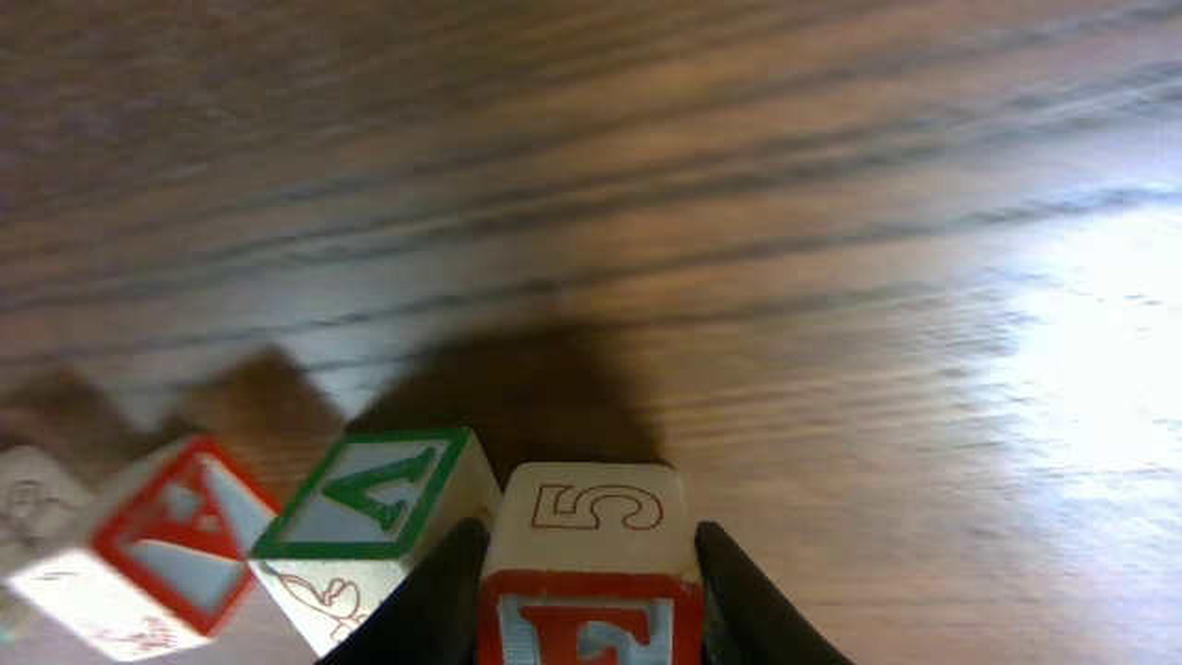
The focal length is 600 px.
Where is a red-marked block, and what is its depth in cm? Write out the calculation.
Pixel: (593, 575)
Edge pixels: (486, 564), (697, 564)
Size in the image = 697 − 486 = 211 px
Physical size ≈ 2.7 cm
Distance = focal length × physical size / size in the image = 600 × 2.7 / 211 = 7.7 cm
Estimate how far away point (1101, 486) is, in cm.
9.1
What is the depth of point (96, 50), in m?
0.08
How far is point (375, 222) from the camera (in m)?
0.09
